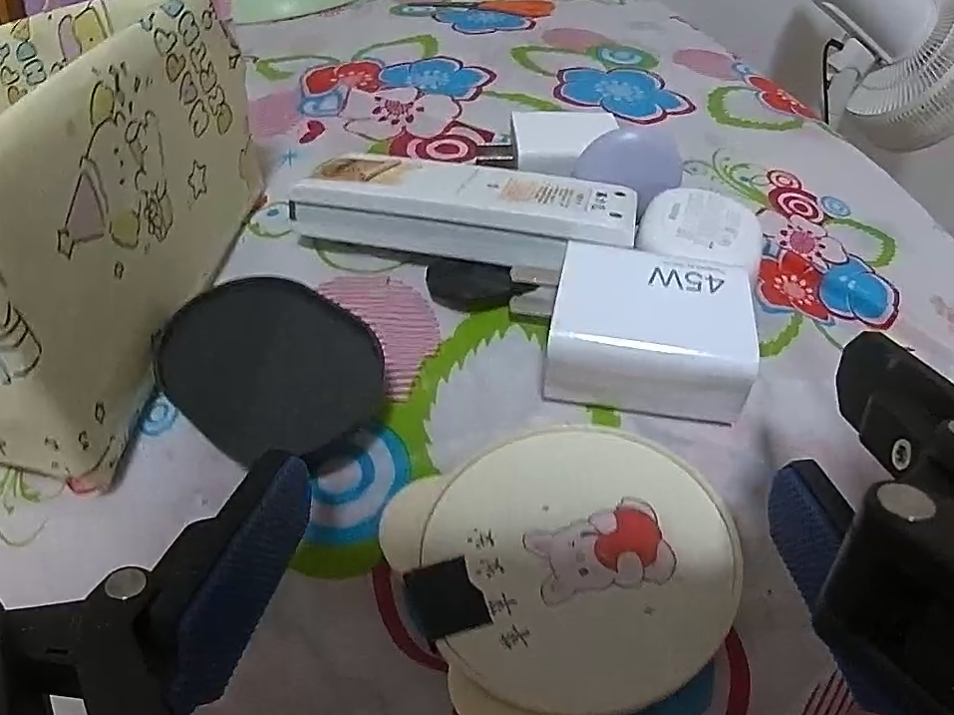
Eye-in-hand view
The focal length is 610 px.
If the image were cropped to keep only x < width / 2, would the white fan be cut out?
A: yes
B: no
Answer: A
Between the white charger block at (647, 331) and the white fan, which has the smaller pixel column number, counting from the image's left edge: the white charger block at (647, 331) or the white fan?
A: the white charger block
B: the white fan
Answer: A
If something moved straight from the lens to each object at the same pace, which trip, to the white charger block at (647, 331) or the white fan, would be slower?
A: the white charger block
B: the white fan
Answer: B
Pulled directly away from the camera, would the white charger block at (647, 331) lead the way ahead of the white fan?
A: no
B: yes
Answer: A
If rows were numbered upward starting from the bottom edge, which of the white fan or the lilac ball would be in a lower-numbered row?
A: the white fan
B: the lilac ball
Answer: B
